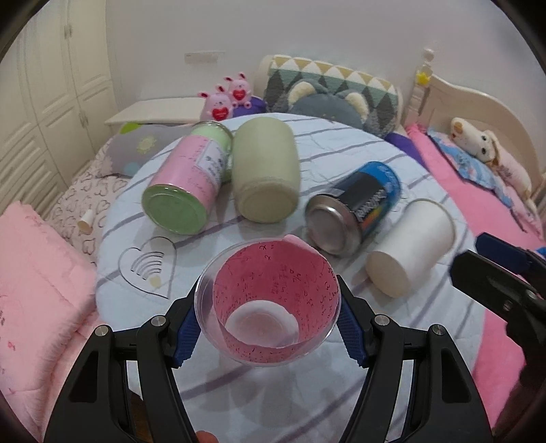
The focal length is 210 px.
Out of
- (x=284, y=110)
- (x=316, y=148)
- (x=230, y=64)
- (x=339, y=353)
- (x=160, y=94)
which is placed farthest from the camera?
(x=160, y=94)

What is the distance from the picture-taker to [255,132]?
211 mm

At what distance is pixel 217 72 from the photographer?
1.036m

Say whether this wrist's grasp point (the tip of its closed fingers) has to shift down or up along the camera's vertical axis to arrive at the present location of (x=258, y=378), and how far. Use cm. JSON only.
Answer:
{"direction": "down", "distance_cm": 7.7}

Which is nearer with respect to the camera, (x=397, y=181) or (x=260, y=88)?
(x=397, y=181)

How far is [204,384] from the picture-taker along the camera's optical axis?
0.374 ft

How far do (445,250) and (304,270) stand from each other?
0.162 m

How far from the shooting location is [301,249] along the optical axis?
0.359ft

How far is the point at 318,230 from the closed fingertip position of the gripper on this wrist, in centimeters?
8.2

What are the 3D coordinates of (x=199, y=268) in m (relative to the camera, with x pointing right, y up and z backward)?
(-0.061, -0.040, -0.177)

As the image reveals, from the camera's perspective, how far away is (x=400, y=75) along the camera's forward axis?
758 mm

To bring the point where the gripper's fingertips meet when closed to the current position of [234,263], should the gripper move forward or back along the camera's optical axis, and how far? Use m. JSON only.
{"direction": "back", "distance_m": 0.025}

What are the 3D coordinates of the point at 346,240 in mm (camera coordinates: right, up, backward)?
(67, -14, -169)

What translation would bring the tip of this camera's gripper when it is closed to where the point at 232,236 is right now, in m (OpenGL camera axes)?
(-0.034, 0.023, -0.073)

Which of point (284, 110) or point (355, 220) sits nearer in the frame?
point (355, 220)

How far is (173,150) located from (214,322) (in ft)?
0.588

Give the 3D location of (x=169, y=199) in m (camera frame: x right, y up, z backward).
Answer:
(-0.082, 0.020, -0.162)

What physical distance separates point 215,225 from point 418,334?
0.634ft

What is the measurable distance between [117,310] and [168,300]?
0.054m

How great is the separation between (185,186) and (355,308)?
14.7cm

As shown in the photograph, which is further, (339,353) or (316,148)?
(316,148)

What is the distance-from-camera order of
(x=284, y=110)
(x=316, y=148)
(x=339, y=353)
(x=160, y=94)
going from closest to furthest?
(x=339, y=353) → (x=316, y=148) → (x=284, y=110) → (x=160, y=94)

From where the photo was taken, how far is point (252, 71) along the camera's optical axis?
39.26 inches

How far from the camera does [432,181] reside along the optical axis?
31.4 cm

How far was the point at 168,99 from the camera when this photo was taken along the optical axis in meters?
1.204

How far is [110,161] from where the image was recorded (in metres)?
0.872

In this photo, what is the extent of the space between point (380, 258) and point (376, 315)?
99mm
